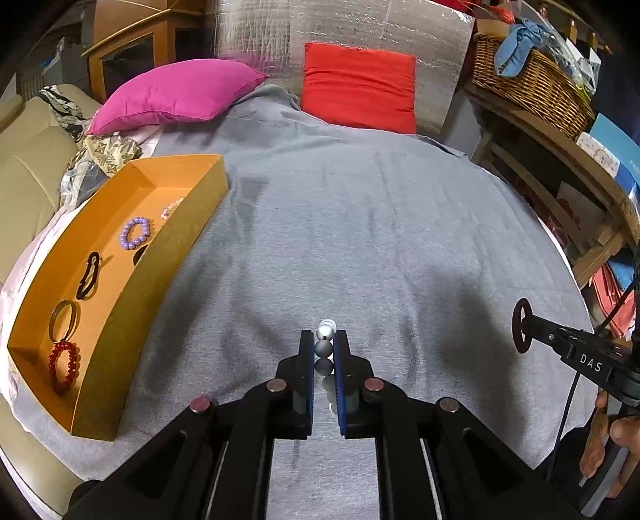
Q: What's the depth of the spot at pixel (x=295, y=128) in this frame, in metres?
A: 0.495m
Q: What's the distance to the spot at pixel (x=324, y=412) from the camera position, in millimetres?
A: 177mm
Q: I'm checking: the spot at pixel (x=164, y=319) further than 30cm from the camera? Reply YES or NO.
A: NO
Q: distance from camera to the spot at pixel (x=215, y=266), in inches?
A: 9.9in
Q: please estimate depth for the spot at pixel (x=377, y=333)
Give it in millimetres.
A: 220mm
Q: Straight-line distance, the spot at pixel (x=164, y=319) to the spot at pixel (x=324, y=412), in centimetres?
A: 16.1cm
